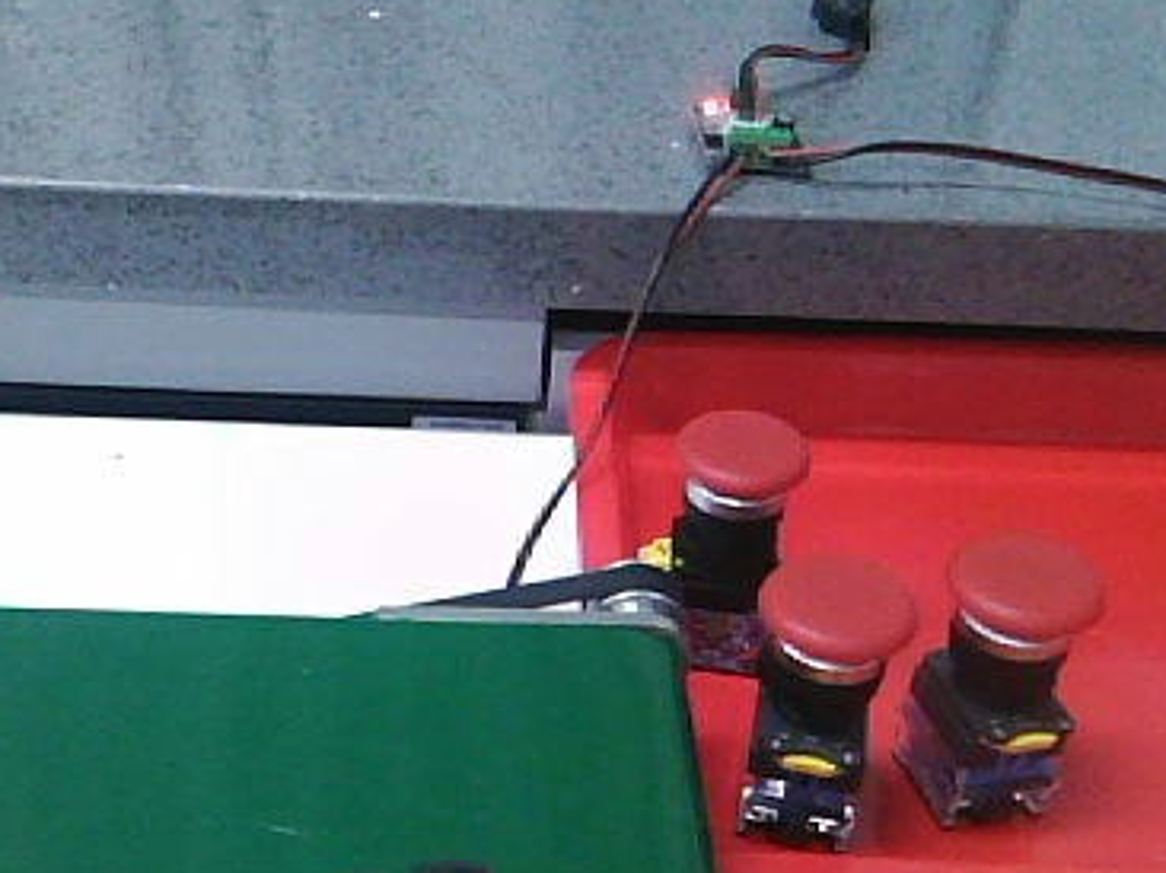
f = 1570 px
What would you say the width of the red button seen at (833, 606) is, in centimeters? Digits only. 3.7
